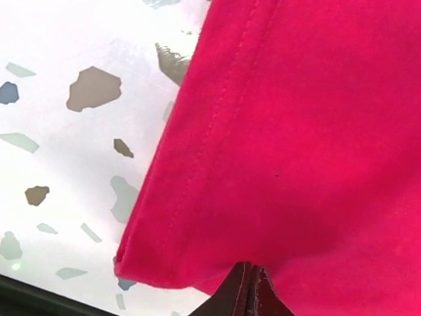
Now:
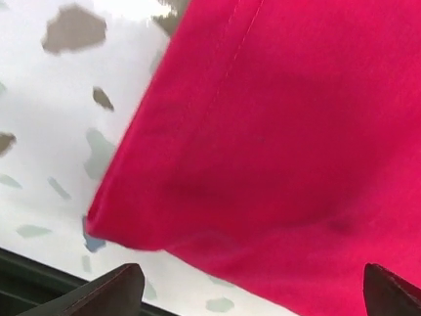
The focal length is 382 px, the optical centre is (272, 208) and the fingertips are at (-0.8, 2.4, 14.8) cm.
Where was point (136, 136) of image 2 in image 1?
[155, 180]
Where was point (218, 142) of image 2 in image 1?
[233, 180]
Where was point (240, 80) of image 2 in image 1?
[249, 120]
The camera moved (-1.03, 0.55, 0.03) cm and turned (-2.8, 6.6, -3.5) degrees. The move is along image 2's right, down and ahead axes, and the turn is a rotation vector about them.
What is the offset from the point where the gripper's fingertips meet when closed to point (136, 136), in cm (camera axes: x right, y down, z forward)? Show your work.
Match in image 1: (155, 180)
Lens distortion: small
With the camera's turn undone = (155, 180) rotated by (2.8, -6.6, 3.5) degrees = (107, 151)
Parallax in x = 107 - 136 = -29 px
Pixels from centre = 107 - 272 = -165 px
Depth = (focal length · move right - pixels from centre · move ahead) / parallax = (382 · (-1.03) - (-165) · 0.03) / (-29) = (-393.46 - (-4.95)) / (-29) = -388.51 / (-29) = 13.4 cm
Right of the camera = (x - centre x) · depth / focal length = (136 - 272) · 13.4 / 382 = -4.8 cm
Down from the camera = (y - centre y) · depth / focal length = (136 - 208) · 13.4 / 382 = -2.5 cm
Offset = (right, down, depth) - fingertips = (-4.8, -2.5, 13.4) - (-0.8, 2.4, 14.8) = (-4.0, -4.9, -1.4) cm
Between the fingers? no
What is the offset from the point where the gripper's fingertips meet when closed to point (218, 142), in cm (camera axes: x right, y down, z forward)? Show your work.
Match in image 1: (233, 180)
Lens distortion: small
With the camera's turn undone = (233, 180) rotated by (2.8, -6.6, 3.5) degrees = (190, 157)
Parallax in x = 190 - 218 = -28 px
Pixels from centre = 190 - 272 = -82 px
Depth = (focal length · move right - pixels from centre · move ahead) / parallax = (382 · (-1.03) - (-82) · 0.03) / (-28) = (-393.46 - (-2.46)) / (-28) = -391 / (-28) = 14.0 cm
Right of the camera = (x - centre x) · depth / focal length = (218 - 272) · 14.0 / 382 = -2.0 cm
Down from the camera = (y - centre y) · depth / focal length = (142 - 208) · 14.0 / 382 = -2.4 cm
Offset = (right, down, depth) - fingertips = (-2.0, -2.4, 14.0) - (-0.8, 2.4, 14.8) = (-1.2, -4.8, -0.8) cm
Between the fingers? no
